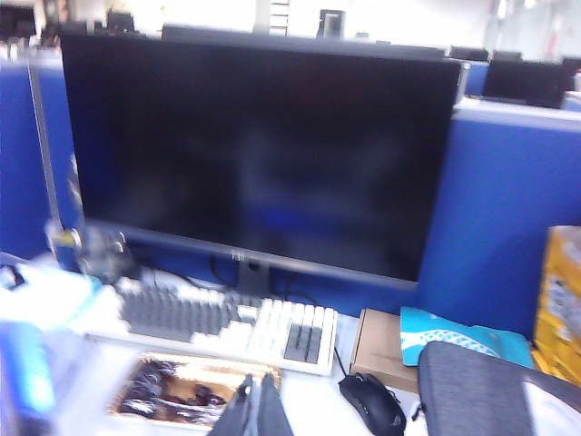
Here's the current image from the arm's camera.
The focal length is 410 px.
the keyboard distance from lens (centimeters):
77
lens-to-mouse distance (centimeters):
63
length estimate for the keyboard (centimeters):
47
